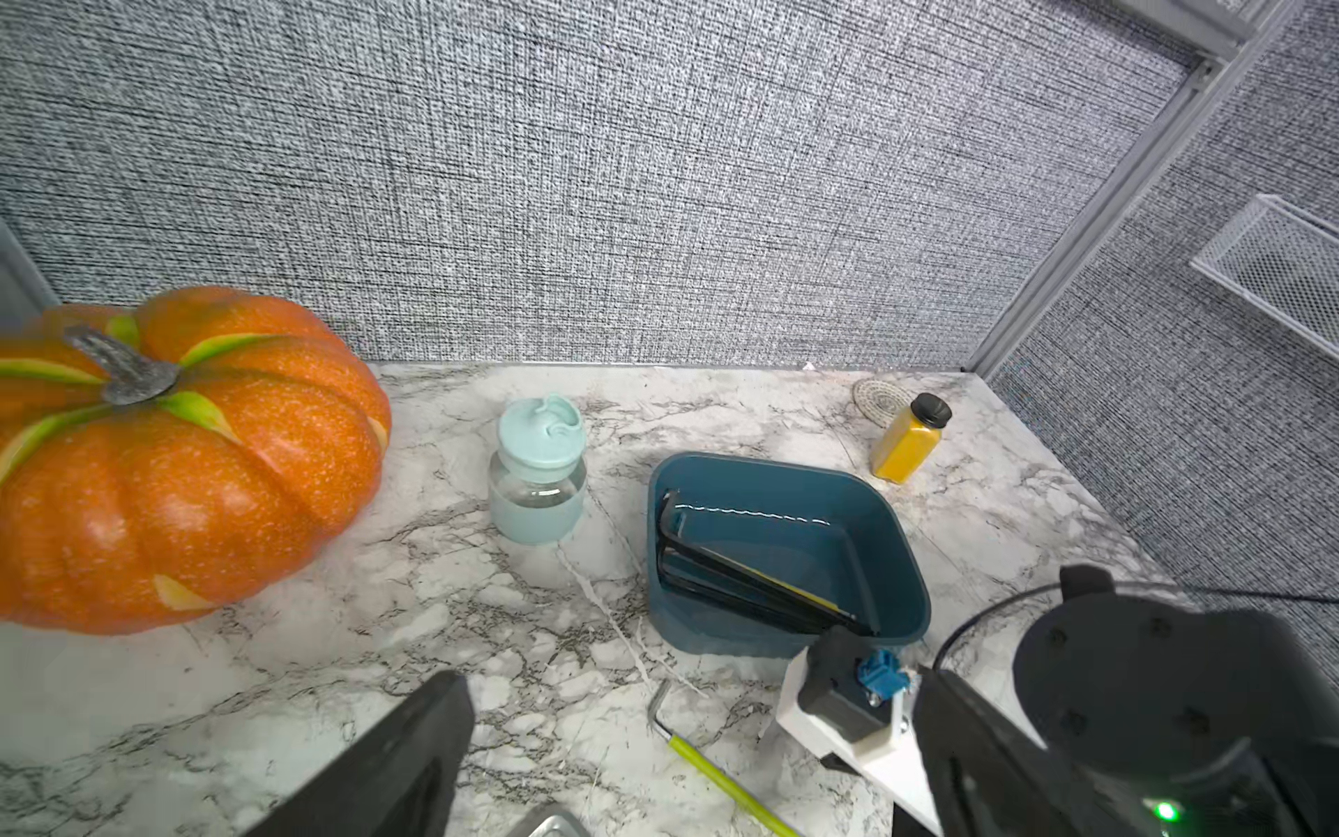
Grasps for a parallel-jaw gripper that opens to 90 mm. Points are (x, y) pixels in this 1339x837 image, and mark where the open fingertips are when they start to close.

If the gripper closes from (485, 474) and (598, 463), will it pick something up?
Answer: Yes

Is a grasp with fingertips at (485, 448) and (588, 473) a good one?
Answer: Yes

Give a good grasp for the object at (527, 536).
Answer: [[481, 453], [596, 459]]

